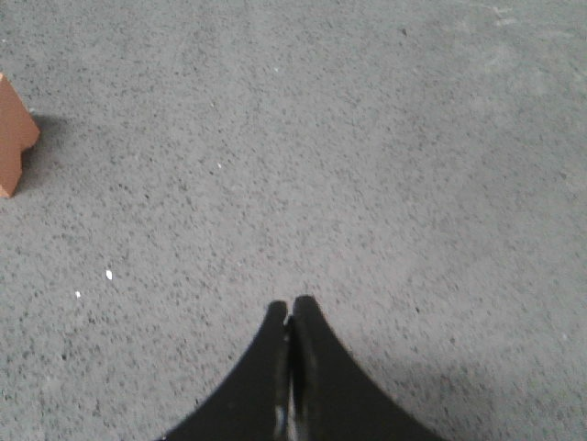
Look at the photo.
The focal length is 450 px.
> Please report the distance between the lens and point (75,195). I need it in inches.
Looks like 12.8 in.
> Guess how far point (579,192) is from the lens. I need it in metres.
0.355 m or so.
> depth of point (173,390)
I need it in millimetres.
260 mm.
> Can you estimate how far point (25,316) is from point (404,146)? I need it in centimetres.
That's roughly 29.5 cm.
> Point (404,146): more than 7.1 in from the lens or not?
yep
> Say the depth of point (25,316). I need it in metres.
The depth is 0.277 m.
